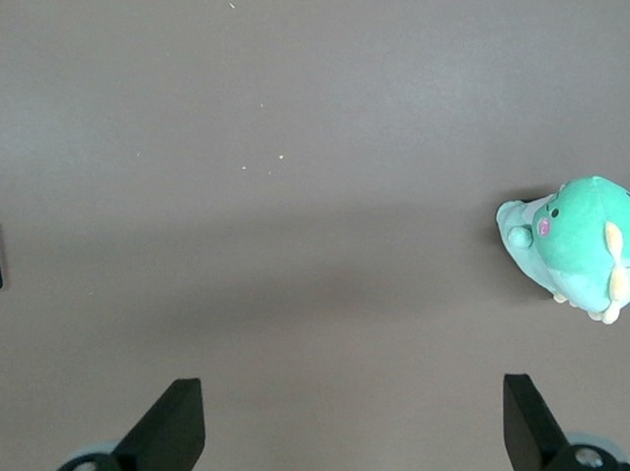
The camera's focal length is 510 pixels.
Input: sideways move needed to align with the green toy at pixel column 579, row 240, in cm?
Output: About 17.4 cm to the right, I think.
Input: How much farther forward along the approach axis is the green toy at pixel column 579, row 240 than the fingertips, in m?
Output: 0.264 m.
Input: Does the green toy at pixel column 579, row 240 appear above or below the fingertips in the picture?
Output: The green toy at pixel column 579, row 240 appears above the fingertips in the picture.
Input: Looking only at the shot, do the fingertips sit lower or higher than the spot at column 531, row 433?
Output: In the shot, the fingertips appear higher than the spot at column 531, row 433.
